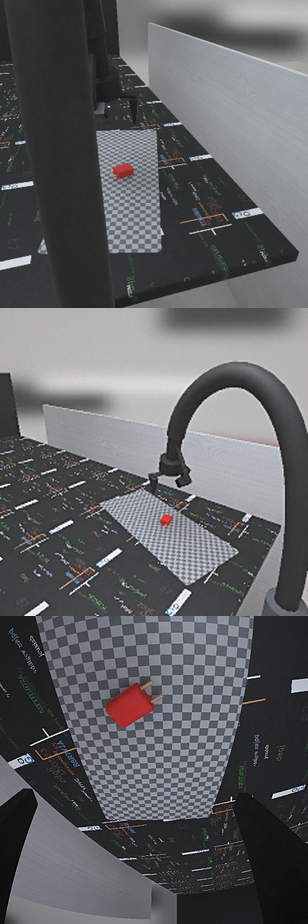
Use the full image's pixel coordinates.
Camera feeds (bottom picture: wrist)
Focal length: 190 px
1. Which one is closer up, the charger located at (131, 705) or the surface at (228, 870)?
The charger located at (131, 705).
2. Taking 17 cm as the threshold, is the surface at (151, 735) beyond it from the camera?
yes
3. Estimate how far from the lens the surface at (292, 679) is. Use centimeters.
Around 18.2 cm.
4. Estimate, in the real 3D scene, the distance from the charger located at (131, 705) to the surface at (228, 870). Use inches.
It's about 35.1 in.
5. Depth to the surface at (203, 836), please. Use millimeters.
The depth is 482 mm.
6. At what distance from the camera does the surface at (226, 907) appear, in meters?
Close to 1.198 m.
